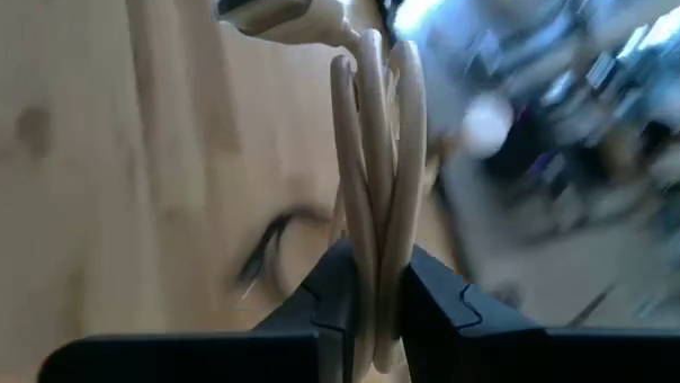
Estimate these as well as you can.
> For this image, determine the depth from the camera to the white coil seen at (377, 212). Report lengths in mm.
87 mm
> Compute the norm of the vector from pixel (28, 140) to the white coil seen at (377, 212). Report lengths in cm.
26.5 cm
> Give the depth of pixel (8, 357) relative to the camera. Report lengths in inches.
7.9 in
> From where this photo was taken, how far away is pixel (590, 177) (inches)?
103.9 in
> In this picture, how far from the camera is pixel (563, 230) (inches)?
106.8 in
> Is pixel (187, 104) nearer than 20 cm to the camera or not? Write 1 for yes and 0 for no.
0
